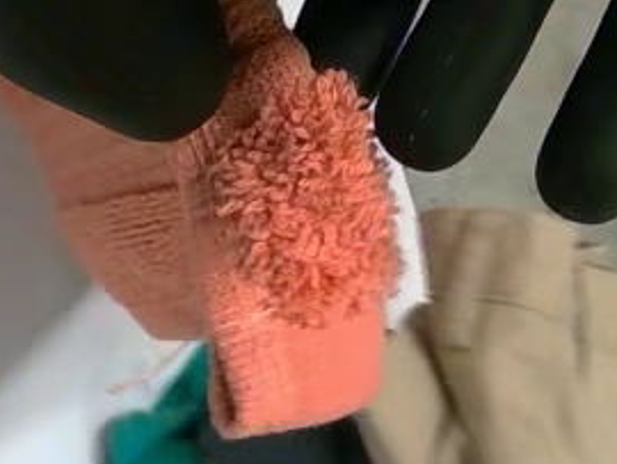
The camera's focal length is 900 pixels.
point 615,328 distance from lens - 40.5 cm
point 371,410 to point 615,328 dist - 14.1 cm
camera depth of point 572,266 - 36.3 cm
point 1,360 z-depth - 36.3 cm
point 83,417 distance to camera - 39.3 cm
